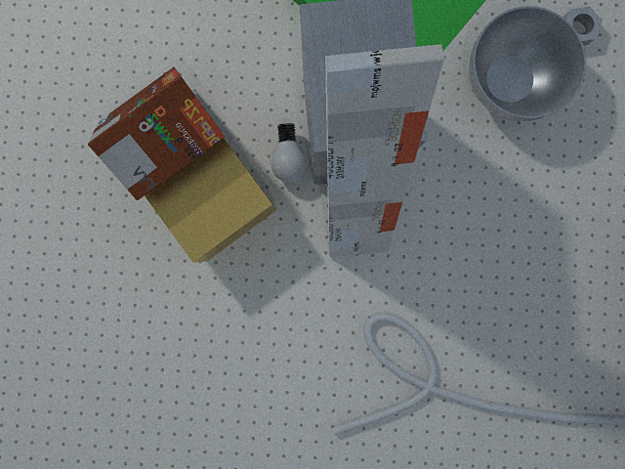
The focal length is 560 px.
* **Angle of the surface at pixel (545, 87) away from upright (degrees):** 47
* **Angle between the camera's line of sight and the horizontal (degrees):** 88
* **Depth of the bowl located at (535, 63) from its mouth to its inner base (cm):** 4
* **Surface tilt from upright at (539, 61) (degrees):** 50
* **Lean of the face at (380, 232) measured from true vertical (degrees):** 19
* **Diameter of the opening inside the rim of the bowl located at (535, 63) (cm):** 8
